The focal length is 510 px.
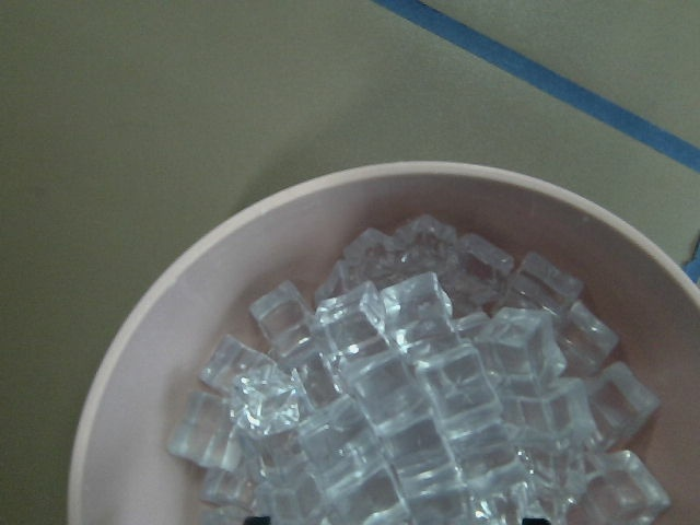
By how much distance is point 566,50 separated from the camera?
23.5 centimetres

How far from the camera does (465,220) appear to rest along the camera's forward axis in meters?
0.180

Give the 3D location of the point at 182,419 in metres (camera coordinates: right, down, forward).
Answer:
(-0.063, 0.059, 0.187)

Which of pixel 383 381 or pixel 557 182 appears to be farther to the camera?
pixel 557 182

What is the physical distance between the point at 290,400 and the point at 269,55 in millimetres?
156

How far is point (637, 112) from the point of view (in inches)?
9.30

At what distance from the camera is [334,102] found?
235 mm

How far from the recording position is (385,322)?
18.2 cm

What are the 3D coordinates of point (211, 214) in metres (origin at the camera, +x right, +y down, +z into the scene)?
(-0.065, -0.021, 0.236)

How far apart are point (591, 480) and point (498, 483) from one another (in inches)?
1.39

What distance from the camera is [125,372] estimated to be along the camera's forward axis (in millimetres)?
147

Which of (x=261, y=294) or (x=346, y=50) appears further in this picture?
(x=346, y=50)

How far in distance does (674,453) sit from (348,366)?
0.117m

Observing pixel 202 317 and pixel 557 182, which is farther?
pixel 557 182

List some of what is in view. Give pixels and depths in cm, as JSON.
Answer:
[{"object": "pink bowl", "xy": [164, 317], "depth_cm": 15.0}]

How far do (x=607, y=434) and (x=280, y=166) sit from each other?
0.570 ft

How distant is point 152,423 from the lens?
0.174 meters

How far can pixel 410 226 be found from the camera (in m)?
0.186
